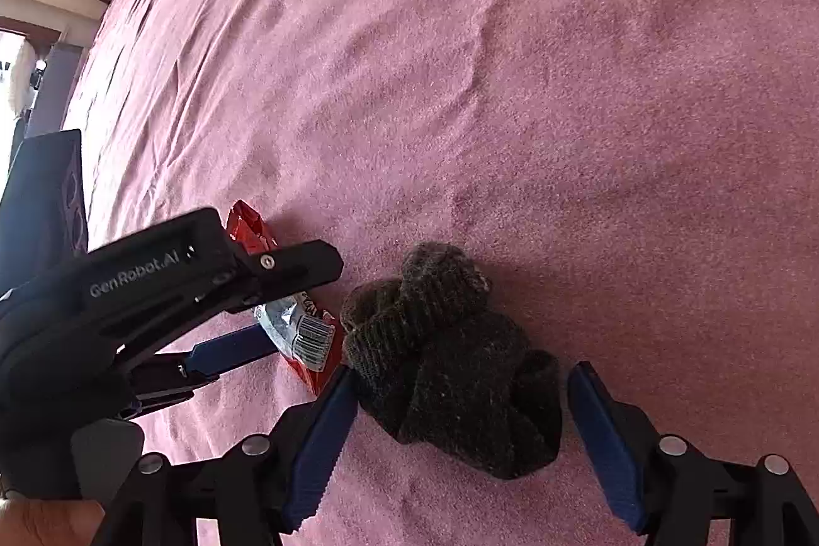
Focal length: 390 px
- breadth of the balled dark grey sock at (454, 377): 1.9 inches
- the balled dark grey sock at (454, 377) depth: 3.7 inches
